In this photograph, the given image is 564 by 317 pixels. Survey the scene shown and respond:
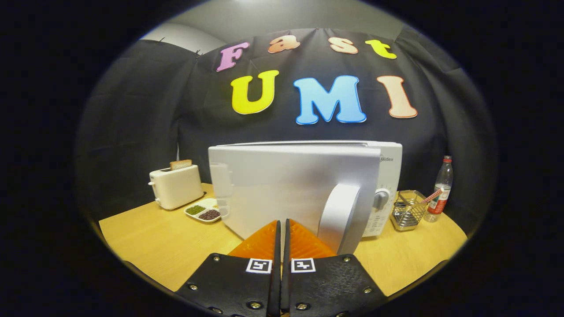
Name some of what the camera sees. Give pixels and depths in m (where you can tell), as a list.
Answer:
- microwave [303,185]
- bottle [441,189]
- table [146,246]
- toaster [176,187]: 0.423 m
- wire basket [407,211]
- bread slice [180,164]: 0.459 m

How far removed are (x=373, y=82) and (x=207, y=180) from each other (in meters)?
1.174

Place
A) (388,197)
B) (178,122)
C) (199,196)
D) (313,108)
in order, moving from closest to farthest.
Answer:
(388,197) → (199,196) → (313,108) → (178,122)

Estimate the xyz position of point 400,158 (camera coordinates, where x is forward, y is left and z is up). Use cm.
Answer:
(20.1, -20.3, 1.2)

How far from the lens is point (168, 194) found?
0.387 m

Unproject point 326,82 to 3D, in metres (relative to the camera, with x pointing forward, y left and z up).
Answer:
(0.623, -0.205, 0.486)

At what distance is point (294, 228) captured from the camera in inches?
4.96

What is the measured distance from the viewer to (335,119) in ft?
2.070

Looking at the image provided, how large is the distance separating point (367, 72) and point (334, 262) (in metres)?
0.889

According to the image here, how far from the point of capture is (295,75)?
0.667 metres

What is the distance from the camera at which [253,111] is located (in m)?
0.738

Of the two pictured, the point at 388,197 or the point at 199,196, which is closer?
the point at 388,197

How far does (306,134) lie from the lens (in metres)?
0.685

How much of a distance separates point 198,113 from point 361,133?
99.1 centimetres

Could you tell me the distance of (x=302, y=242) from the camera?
10.0 centimetres

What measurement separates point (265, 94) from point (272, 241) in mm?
810

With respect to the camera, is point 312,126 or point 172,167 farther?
point 312,126

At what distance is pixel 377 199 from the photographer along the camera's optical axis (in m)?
0.223
